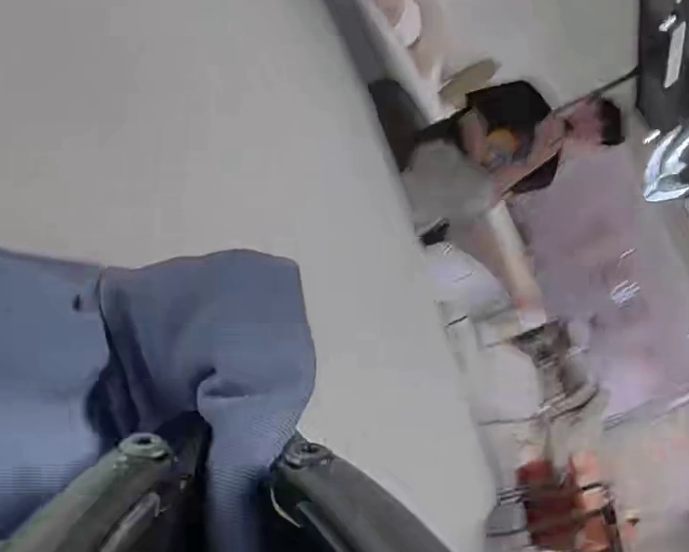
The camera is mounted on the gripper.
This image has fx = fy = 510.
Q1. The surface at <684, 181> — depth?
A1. about 3.57m

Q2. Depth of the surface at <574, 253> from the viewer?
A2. about 7.03m

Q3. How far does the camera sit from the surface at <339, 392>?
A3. about 0.41m

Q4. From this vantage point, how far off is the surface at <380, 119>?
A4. about 1.93m

